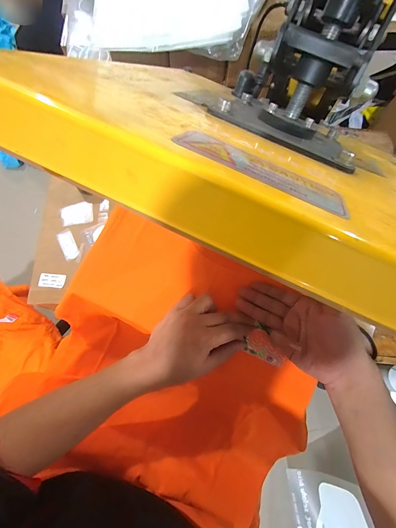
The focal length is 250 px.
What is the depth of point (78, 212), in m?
0.662
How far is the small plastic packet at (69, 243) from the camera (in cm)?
63.8
